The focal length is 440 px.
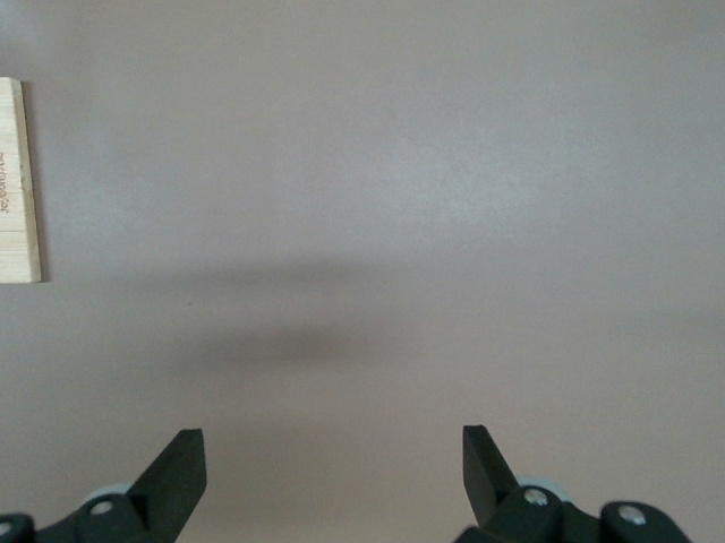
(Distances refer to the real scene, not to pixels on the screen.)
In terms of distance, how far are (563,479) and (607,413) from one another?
9.9 cm

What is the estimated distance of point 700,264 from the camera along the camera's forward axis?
0.505 m

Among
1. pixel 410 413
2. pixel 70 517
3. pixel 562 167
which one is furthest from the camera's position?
pixel 410 413

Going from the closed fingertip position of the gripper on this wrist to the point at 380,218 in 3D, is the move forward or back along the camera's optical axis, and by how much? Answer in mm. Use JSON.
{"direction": "forward", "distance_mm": 352}

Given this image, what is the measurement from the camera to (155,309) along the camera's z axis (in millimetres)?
540

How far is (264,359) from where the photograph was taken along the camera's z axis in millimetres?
541

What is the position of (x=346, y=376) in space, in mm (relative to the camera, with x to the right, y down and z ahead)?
(-24, 126, 539)

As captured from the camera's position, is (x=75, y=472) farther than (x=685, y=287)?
Yes

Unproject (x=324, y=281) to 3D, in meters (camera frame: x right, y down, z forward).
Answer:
(-0.049, 0.009, 0.527)

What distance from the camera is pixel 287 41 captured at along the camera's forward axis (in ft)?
1.631

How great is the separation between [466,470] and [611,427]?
1.589 ft

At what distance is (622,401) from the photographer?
1.730 ft

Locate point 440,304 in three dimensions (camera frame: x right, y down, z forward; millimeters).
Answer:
(89, 38, 524)

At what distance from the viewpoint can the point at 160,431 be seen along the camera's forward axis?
0.556 meters

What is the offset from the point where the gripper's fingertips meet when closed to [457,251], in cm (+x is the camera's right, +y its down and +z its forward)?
(11.9, -8.5, 35.2)

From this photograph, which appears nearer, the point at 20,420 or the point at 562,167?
the point at 562,167

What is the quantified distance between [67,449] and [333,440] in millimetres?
349

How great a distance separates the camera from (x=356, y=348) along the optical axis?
21.04 inches

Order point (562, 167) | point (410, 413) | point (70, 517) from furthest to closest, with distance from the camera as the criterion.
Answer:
point (410, 413)
point (562, 167)
point (70, 517)

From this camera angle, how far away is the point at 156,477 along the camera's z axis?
117mm

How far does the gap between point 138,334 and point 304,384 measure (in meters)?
0.216

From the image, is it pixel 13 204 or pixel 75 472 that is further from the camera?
pixel 75 472

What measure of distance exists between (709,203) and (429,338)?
356 mm

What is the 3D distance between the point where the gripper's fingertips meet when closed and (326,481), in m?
0.443

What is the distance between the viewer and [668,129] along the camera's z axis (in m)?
0.490

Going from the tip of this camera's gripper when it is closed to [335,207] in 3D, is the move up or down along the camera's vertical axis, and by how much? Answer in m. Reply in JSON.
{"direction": "up", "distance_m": 0.137}

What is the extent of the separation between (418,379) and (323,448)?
149mm
